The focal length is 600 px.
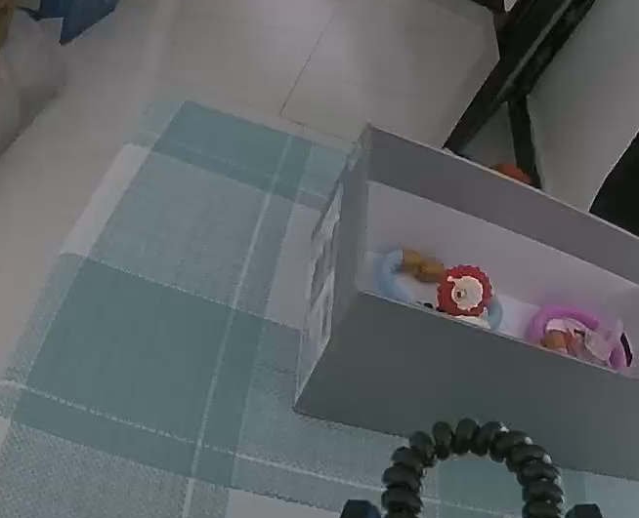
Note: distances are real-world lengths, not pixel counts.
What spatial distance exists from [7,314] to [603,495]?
0.672 m

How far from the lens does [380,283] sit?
0.252 meters

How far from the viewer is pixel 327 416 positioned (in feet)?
0.667

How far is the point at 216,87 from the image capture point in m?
1.143

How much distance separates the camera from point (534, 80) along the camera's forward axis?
1460 millimetres

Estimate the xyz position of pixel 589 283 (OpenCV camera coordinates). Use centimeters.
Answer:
(13.2, 0.9, 27.6)

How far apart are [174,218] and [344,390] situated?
108 mm

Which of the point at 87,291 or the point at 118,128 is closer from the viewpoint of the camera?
the point at 87,291

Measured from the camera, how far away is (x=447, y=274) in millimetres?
248

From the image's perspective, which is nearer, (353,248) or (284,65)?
(353,248)

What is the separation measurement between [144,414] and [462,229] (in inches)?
6.17

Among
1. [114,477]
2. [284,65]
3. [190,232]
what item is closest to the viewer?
[114,477]

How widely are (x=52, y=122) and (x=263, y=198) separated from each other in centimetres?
79.7

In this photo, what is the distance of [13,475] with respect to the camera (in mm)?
154

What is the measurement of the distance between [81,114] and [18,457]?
2.996 ft

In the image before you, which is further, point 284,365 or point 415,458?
point 284,365

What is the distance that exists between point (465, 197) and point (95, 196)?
15.7 centimetres

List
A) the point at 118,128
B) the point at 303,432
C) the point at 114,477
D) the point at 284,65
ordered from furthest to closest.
1. the point at 284,65
2. the point at 118,128
3. the point at 303,432
4. the point at 114,477

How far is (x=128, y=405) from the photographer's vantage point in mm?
184

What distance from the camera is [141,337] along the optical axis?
20.4 centimetres

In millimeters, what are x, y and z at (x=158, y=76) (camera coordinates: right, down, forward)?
(-322, -357, 1106)

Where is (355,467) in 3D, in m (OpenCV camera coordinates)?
(0.011, 0.070, 0.195)

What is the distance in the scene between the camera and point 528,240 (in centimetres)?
26.5
